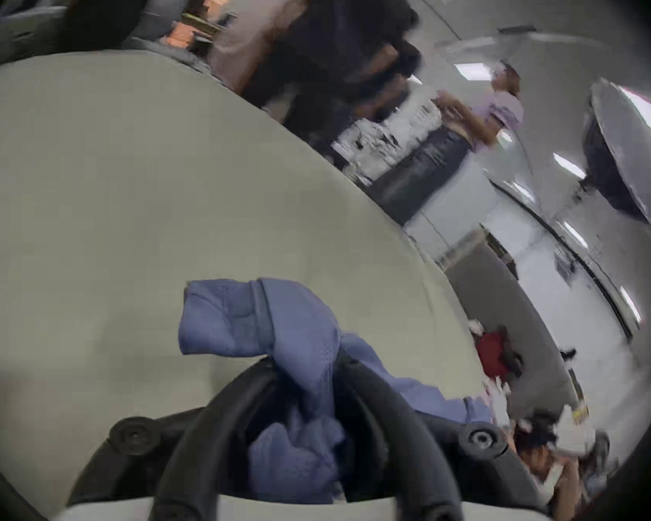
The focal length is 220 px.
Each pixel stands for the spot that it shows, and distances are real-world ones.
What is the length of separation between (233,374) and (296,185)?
39.6 centimetres

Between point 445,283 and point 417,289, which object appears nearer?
point 417,289

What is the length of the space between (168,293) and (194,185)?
14.9 cm

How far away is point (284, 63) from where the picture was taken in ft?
2.205

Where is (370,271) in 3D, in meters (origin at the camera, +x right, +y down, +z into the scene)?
(0.088, 0.021, 0.432)

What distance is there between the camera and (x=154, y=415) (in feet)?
0.262

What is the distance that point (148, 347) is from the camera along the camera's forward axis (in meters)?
0.102

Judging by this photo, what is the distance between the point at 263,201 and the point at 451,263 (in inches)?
53.66

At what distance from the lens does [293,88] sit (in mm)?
771

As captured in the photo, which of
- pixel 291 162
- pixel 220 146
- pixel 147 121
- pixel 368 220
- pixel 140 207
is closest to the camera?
pixel 140 207

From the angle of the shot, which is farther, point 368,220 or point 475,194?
point 475,194

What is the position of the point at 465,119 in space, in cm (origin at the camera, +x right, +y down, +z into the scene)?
(71.8, -69.5, 82.4)

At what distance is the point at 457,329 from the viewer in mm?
716

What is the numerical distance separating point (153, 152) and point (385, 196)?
1043 mm

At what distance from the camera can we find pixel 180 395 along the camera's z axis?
9.9cm

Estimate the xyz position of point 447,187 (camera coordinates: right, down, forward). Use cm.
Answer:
(182.1, -105.6, 287.8)

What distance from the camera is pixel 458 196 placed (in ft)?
9.542

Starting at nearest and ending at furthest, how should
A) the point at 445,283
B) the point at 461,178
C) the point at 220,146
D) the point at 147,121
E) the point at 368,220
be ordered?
the point at 147,121 < the point at 220,146 < the point at 368,220 < the point at 445,283 < the point at 461,178

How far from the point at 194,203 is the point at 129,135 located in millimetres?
152

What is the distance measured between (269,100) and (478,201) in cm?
337.6

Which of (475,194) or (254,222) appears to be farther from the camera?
(475,194)

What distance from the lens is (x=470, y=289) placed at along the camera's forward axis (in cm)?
111.8

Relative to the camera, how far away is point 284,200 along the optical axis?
1.198 feet
